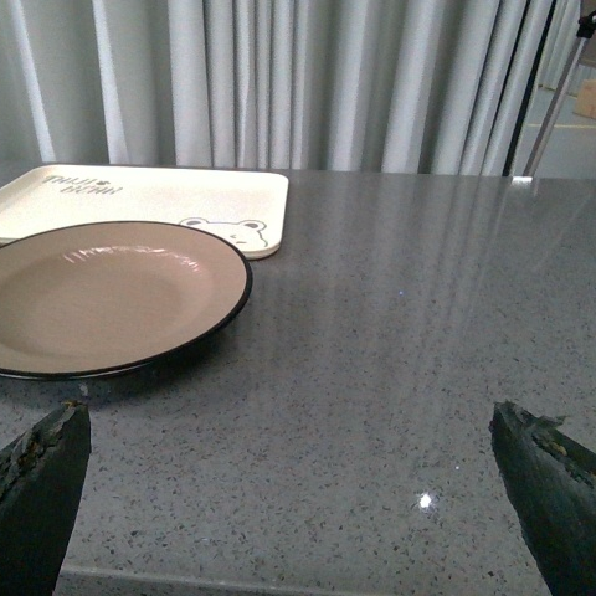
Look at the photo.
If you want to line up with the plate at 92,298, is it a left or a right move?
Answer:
left
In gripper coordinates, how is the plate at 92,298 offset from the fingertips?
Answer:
0.126 m left, 0.124 m down, 0.267 m forward
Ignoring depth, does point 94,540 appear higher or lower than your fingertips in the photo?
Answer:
lower
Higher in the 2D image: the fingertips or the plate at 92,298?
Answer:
the plate at 92,298
